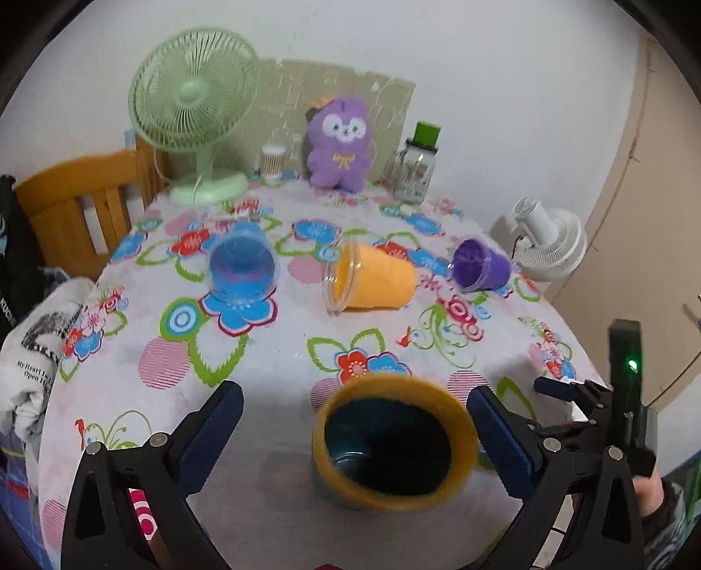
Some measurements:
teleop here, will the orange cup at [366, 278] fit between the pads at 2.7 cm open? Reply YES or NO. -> NO
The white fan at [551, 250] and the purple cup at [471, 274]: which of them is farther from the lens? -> The white fan
